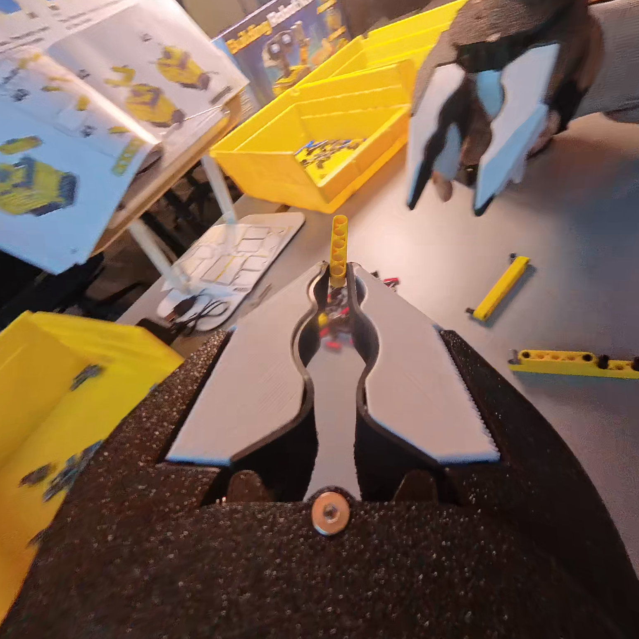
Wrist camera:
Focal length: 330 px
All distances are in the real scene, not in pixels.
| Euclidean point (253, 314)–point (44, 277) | 2197 mm |
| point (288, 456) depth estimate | 73 mm |
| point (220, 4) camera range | 572 mm |
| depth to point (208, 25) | 577 mm |
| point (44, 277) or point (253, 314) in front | point (253, 314) |
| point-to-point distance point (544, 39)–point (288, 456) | 255 mm |
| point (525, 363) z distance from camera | 211 mm |
